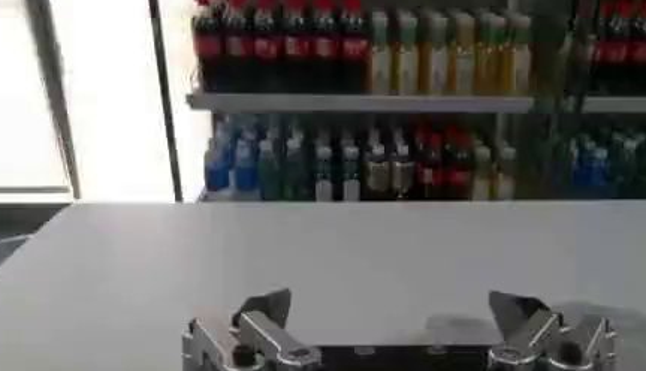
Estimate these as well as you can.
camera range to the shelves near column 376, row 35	121.3 centimetres
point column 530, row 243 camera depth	46.8 centimetres
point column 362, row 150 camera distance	138.6 centimetres
